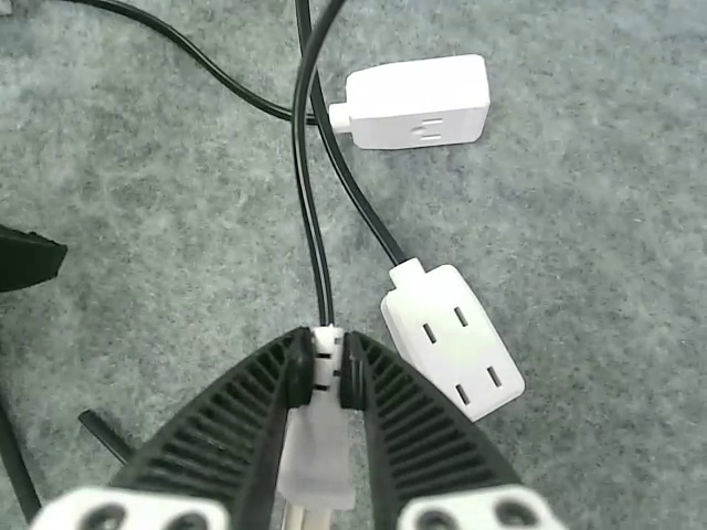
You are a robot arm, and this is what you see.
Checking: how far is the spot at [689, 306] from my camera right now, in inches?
7.5

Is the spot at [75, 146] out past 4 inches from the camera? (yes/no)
Yes

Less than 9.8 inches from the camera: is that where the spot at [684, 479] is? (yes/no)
Yes

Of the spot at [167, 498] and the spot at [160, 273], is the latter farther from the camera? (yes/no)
Yes

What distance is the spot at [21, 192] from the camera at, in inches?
7.4

